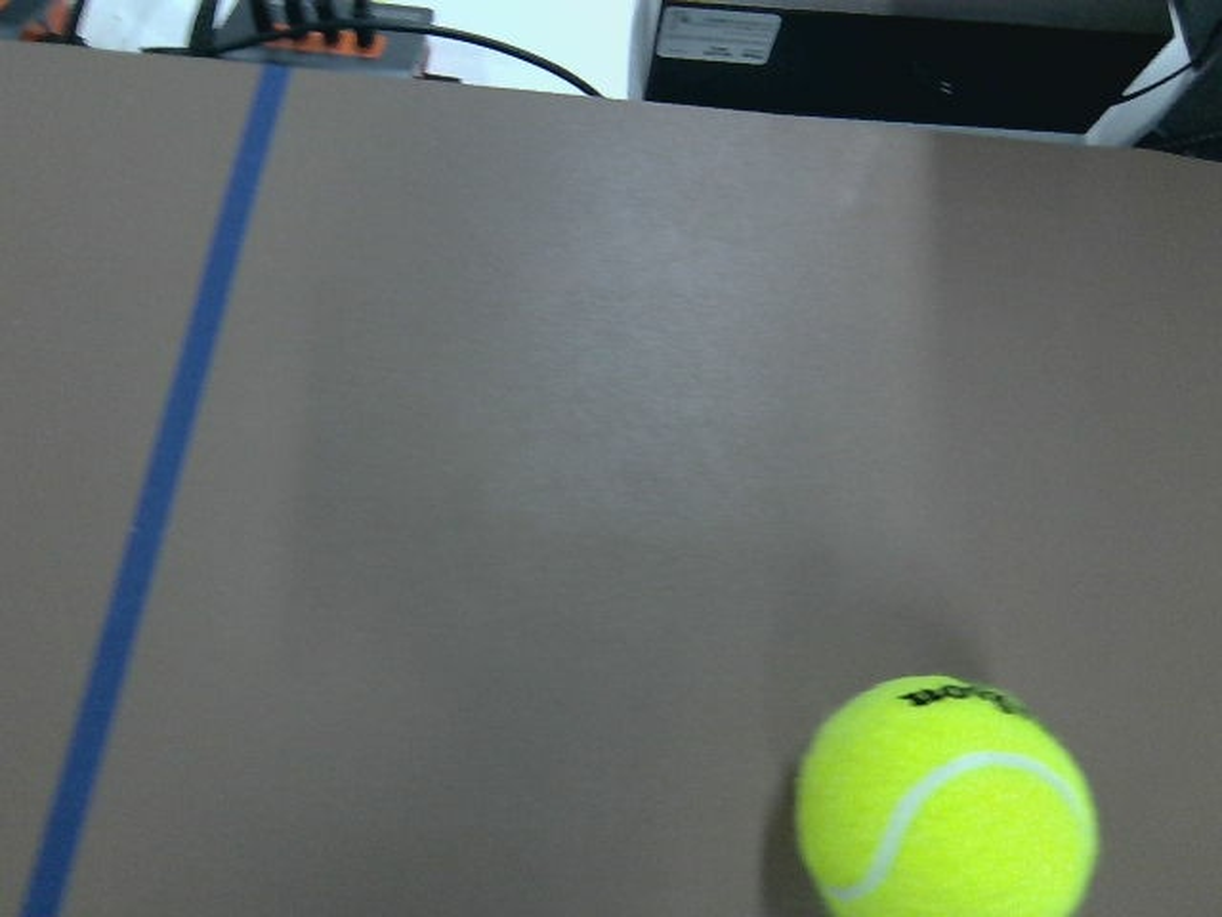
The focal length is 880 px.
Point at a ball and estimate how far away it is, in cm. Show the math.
Pixel: (944, 807)
Edge pixels: (797, 796), (1089, 796)
Apparent span = 1089 - 797 = 292 px
Real span ~ 6.6 cm
Distance = focal length * real span / apparent span = 880 * 6.6 / 292 = 19.9 cm
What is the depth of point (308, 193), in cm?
29.3
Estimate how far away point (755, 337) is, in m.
0.29
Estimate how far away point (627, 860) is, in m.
0.24
